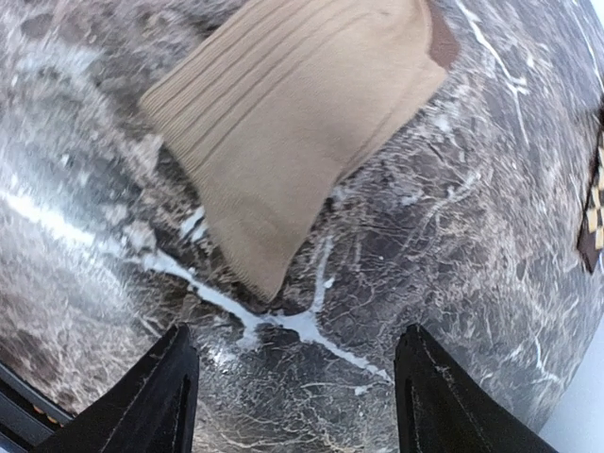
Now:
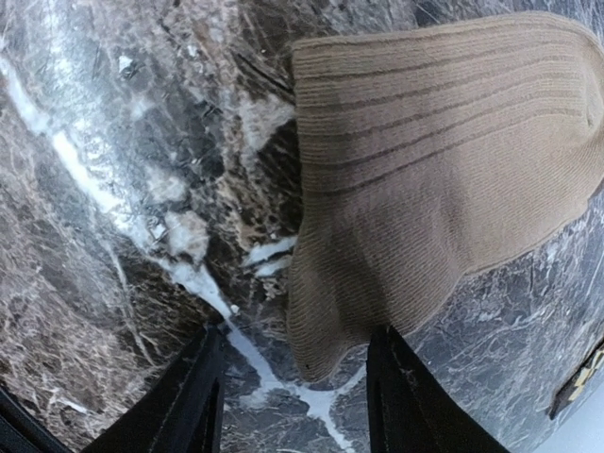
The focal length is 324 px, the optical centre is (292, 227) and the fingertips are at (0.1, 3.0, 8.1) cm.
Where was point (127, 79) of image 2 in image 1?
[70, 167]
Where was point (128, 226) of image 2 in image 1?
[106, 247]
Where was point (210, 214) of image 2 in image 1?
[147, 216]
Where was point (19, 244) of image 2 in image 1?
[49, 293]
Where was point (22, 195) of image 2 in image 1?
[40, 261]
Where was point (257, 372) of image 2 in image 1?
[235, 315]
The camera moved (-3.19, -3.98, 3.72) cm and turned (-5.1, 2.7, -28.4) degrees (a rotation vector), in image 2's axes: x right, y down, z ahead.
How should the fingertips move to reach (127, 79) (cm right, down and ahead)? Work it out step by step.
Same point in image 1: (70, 167)
Lens distortion: too large to triangulate
Depth by eye ≈ 6.3 cm
Right of the camera ≈ -3.8 cm
Down from the camera ≈ -3.4 cm
Offset = (right, down, depth) − fingertips = (-3.8, -3.4, 6.3) − (0.1, 3.0, 8.1) = (-3.9, -6.4, -1.8) cm
Would closing now pinch that exact spot? no
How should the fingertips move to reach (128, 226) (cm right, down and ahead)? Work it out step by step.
Same point in image 1: (106, 247)
Lens distortion: too large to triangulate
Depth by eye ≈ 7.4 cm
Right of the camera ≈ -4.1 cm
Down from the camera ≈ 0.0 cm
Offset = (right, down, depth) − fingertips = (-4.1, 0.0, 7.4) − (0.1, 3.0, 8.1) = (-4.2, -3.0, -0.7) cm
Would closing now pinch that exact spot? no
